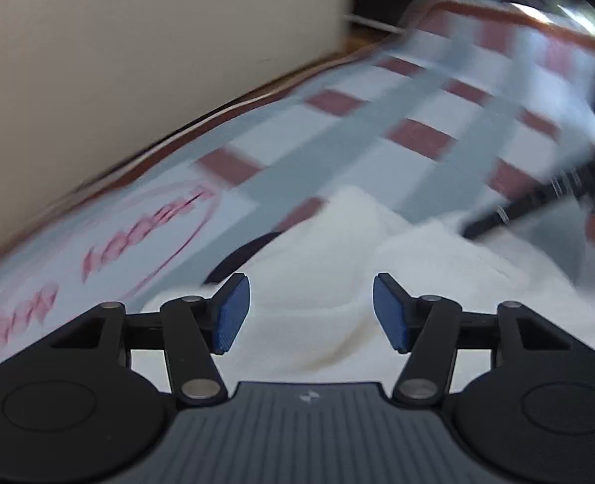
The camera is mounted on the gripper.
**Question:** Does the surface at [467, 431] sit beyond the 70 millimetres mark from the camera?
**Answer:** no

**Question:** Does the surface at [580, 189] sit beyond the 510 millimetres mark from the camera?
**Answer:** no

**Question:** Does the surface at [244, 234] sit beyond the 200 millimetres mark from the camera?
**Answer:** yes

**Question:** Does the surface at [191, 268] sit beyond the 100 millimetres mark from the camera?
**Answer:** yes

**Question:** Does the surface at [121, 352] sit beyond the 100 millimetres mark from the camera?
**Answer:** no

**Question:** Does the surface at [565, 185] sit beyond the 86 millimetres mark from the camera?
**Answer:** yes

